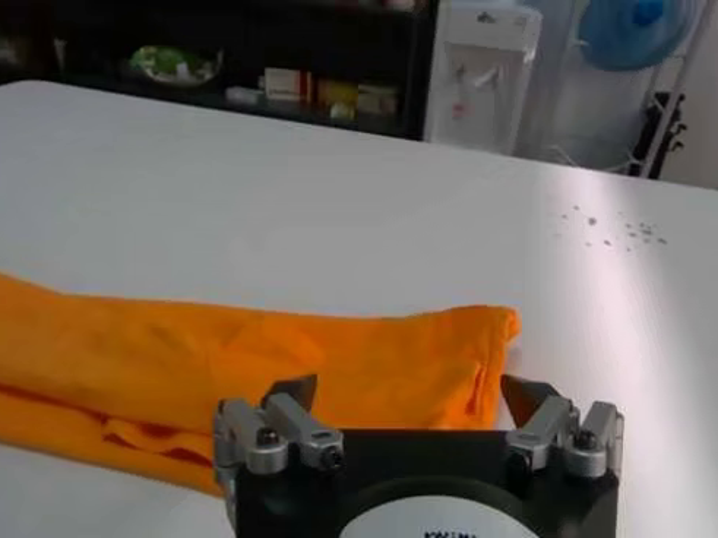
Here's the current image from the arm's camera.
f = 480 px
Q1. distance from camera to the surface at 220,328, in mm?
A1. About 336 mm.

Q2. From where the camera stands, is the surface at 471,22 or the surface at 483,417 closer?
A2. The surface at 483,417.

Q3. Who is nearer to the camera, the surface at 81,407 or the surface at 402,91?
A3. The surface at 81,407.

